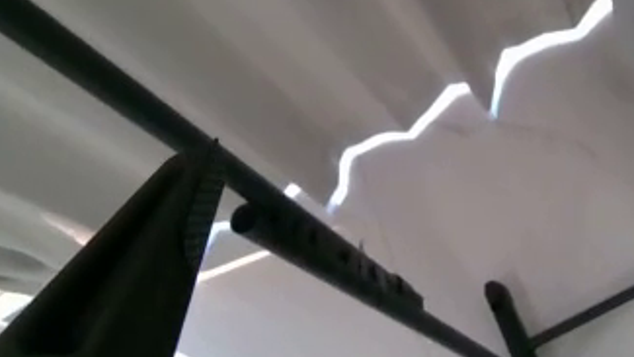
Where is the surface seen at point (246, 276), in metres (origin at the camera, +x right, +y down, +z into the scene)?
(-0.149, 0.220, 1.460)

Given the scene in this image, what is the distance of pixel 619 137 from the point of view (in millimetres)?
1111

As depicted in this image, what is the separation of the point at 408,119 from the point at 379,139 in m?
0.081

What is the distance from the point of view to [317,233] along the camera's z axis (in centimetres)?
52.4

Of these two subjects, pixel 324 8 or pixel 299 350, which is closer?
pixel 324 8

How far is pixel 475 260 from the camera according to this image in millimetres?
1175

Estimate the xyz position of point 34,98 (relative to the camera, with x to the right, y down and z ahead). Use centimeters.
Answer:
(-45.9, -13.2, 112.1)

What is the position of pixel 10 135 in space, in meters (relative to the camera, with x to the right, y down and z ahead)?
(-0.519, -0.074, 1.177)

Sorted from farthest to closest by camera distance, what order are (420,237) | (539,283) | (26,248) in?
(26,248), (420,237), (539,283)

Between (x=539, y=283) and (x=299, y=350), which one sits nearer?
(x=539, y=283)

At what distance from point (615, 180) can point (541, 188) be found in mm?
137

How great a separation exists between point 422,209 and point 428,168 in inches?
3.62

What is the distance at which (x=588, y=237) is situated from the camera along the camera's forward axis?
3.499 feet

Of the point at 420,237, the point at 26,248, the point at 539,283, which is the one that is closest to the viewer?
the point at 539,283

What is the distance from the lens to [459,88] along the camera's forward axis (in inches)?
51.35

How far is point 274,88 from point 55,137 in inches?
15.54

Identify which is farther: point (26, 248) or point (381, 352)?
point (26, 248)

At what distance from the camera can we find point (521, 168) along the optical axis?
1.199 m

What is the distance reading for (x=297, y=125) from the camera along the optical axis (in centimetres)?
131.7

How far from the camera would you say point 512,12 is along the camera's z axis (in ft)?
3.962

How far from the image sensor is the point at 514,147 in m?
1.226

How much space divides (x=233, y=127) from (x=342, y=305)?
413 millimetres

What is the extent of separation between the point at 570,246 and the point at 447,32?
45.9 centimetres
